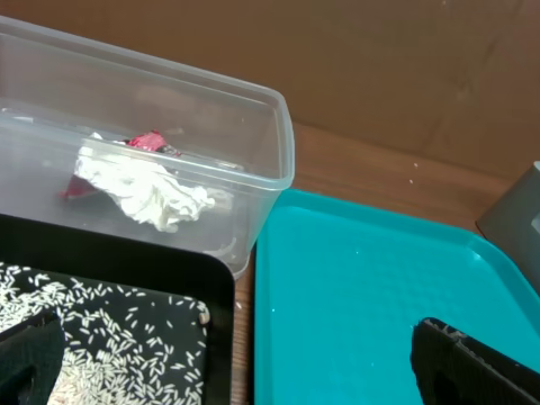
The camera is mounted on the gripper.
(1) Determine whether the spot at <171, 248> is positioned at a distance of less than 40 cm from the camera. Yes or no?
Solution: yes
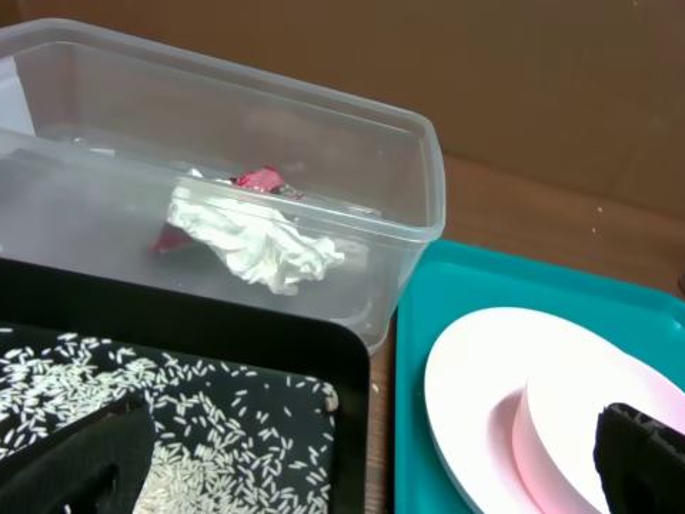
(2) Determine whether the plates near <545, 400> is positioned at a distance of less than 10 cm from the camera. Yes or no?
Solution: no
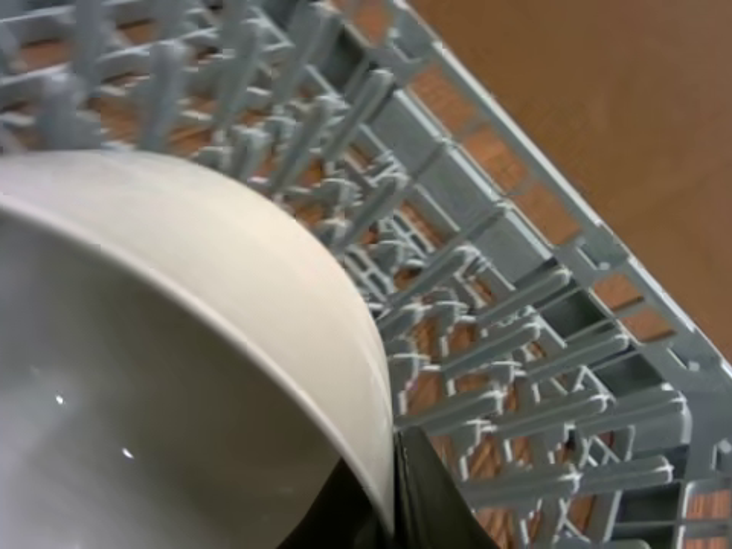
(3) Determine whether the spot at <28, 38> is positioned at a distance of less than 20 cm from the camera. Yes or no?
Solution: no
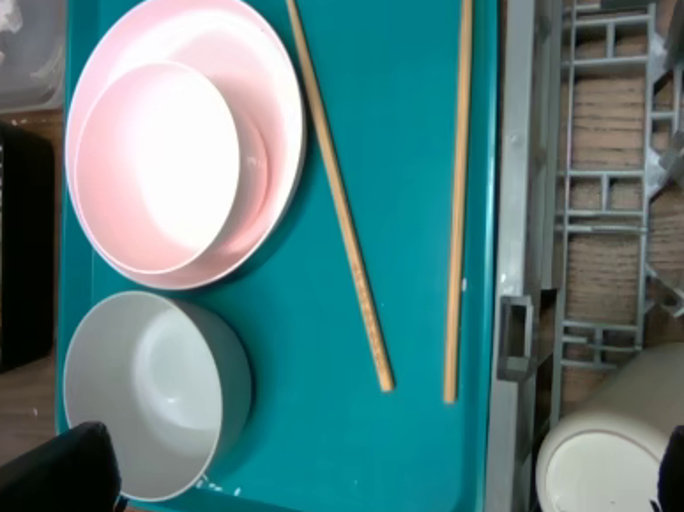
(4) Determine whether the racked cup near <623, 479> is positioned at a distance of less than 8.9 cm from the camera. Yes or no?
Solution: no
